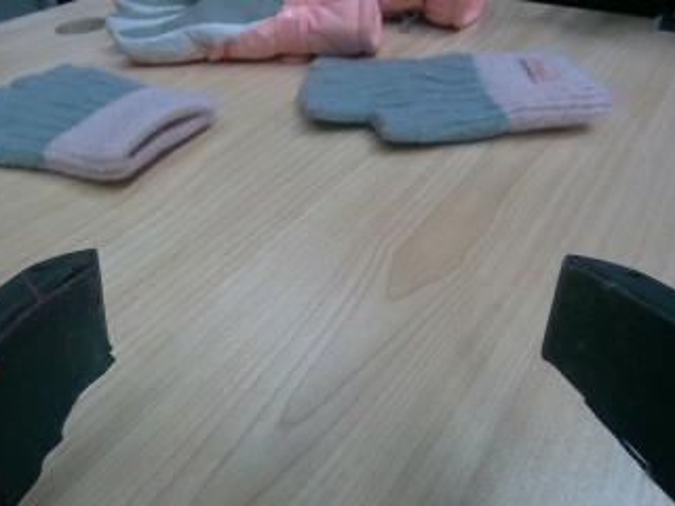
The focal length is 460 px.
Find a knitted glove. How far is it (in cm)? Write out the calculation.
Position in the image: (454, 98)
Edges: (302, 103), (608, 93)
Apparent size = sqrt((608 - 302)^2 + (103 - 93)^2) = 306 px
Actual size: about 15.5 cm
Distance = focal length * actual size / apparent size = 460 * 15.5 / 306 = 23.3 cm
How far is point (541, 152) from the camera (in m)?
0.226
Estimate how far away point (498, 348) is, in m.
0.145
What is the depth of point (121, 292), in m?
0.171
